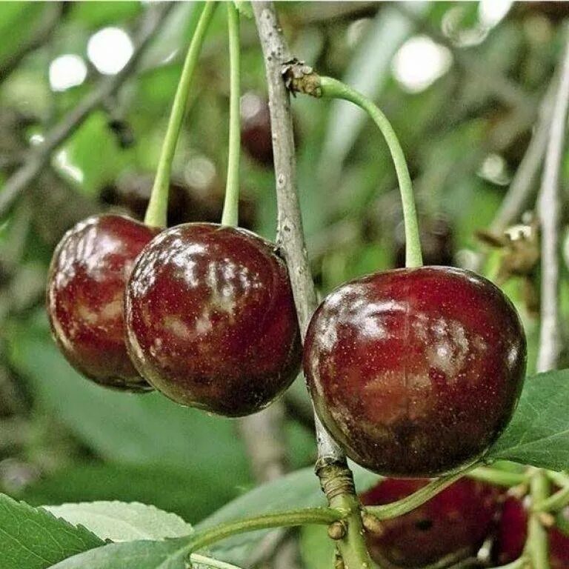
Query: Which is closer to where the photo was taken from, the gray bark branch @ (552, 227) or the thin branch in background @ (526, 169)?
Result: the gray bark branch
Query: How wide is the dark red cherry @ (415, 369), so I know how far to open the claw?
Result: approximately 2.3 cm
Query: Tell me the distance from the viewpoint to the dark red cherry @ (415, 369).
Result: approximately 17.3 cm
